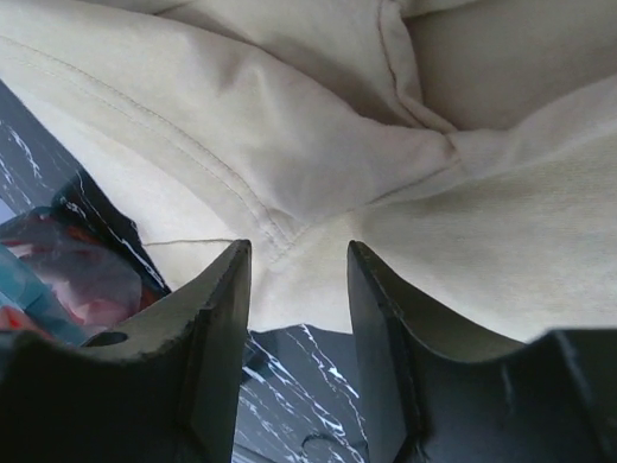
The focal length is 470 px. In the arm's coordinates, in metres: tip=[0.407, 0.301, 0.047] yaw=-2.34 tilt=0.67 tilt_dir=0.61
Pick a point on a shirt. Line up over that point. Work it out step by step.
Shirt: at (335, 81)
Spot straight below the gripper: (327, 223)
Error right in the image ≈ -0.007 m
Error up in the image ≈ 0.047 m
Image right, in the arm's axes = (cos(yaw), sin(yaw)) = (cos(-2.34), sin(-2.34)) = (-0.696, -0.718)
Image up, in the arm's axes = (-sin(yaw), cos(yaw)) = (0.718, -0.696)
Move = error right × image right + error up × image up = -0.007 × (-0.696, -0.718) + 0.047 × (0.718, -0.696) = (0.039, -0.028) m
Goal = tip + move = (0.407, 0.301) + (0.039, -0.028) = (0.446, 0.273) m
Length of the move = √(0.039² + (-0.028)²) = 0.048 m
Lined up before the move (within 0.02 m)? 0.048 ≥ 0.02, so no
